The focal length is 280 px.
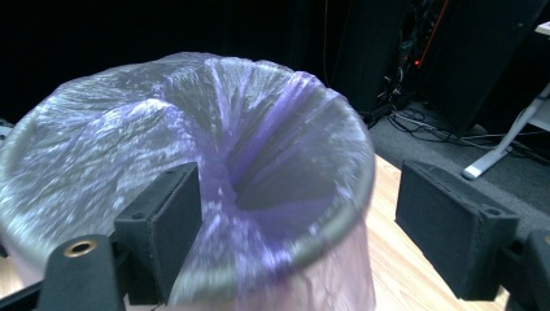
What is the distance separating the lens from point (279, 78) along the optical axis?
0.780 ft

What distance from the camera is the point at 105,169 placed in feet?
0.495

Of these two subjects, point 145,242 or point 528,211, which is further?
point 528,211

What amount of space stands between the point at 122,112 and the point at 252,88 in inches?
3.96

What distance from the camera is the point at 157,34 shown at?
1.199 m

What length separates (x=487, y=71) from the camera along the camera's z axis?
137.4 cm

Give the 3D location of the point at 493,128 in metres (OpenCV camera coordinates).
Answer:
(1.318, -0.161, 1.683)

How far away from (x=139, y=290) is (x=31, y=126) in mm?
149

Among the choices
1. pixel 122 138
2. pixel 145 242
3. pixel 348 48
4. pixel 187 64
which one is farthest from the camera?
pixel 348 48

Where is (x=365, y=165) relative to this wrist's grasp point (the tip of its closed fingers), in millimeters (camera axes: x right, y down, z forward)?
(46, -1, 57)

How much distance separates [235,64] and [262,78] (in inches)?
1.01

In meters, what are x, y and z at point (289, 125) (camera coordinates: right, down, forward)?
(0.012, -0.024, 0.221)

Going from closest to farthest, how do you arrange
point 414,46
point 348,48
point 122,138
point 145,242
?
1. point 145,242
2. point 122,138
3. point 348,48
4. point 414,46

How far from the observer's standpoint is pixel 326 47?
1.532m

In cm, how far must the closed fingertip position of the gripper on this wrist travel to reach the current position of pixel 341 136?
9.1

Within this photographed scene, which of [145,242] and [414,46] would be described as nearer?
[145,242]

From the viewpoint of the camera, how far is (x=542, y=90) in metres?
1.388

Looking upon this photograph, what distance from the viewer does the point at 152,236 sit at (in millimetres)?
64

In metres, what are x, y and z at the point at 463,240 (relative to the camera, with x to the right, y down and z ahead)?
(0.046, 0.021, 0.068)

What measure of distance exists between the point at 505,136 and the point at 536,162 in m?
0.277

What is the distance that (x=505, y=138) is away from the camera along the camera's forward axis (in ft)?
5.152

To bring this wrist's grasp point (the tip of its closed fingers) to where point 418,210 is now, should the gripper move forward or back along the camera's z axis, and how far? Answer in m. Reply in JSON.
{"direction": "back", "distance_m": 0.025}

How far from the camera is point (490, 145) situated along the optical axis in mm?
1697

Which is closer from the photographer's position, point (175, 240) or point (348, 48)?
point (175, 240)

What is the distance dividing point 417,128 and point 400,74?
0.364 metres

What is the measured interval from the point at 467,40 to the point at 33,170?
1.902 metres

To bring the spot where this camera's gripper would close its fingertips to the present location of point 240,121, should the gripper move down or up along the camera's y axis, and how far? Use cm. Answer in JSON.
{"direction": "up", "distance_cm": 3.4}
